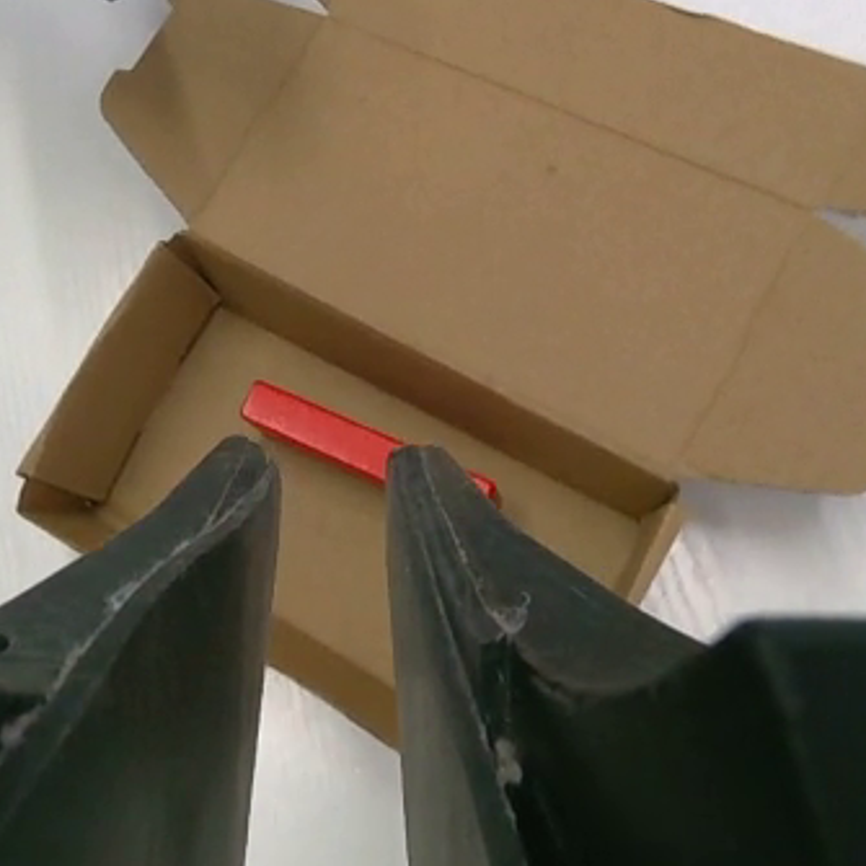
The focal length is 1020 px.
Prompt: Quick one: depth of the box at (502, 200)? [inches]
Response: Around 12.4 inches

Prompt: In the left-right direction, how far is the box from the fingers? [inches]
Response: 2.0 inches to the right

